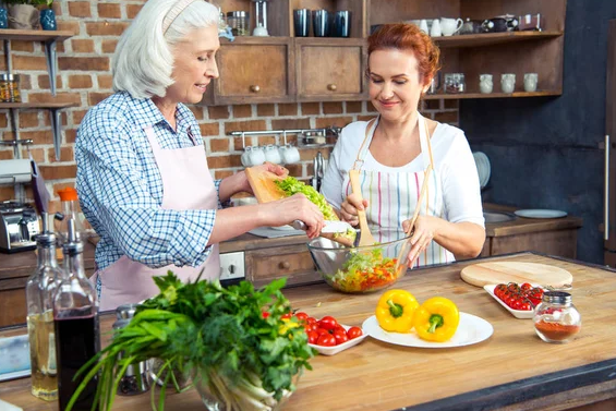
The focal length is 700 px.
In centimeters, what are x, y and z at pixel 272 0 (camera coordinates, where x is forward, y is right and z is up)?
(375, -19, 111)

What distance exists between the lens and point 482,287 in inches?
83.7

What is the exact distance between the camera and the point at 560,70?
3933 millimetres

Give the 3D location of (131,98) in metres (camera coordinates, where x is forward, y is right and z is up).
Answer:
(2.05, -0.52, 0.32)

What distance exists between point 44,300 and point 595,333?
1285mm

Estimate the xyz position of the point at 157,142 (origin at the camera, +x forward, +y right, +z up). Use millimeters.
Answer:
(2101, -456, 191)

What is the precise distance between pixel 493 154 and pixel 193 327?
363 centimetres

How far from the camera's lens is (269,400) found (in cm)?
121

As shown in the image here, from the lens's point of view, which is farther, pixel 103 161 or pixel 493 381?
pixel 103 161

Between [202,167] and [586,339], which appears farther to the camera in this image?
[202,167]

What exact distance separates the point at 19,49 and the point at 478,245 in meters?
2.37

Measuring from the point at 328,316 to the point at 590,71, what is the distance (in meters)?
2.70

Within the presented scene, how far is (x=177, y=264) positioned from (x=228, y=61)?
185 cm

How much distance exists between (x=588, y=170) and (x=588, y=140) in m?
0.17

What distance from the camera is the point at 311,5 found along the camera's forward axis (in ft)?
13.0

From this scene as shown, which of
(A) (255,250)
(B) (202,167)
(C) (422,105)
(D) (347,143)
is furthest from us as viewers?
(C) (422,105)

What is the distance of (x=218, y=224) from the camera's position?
6.09 ft

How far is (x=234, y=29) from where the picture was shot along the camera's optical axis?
3.55 m

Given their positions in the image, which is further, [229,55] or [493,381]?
[229,55]

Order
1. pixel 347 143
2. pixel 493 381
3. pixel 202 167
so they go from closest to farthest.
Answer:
pixel 493 381, pixel 202 167, pixel 347 143

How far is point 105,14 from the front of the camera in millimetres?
3525

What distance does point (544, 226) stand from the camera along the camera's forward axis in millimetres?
3838

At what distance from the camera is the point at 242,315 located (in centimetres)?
116
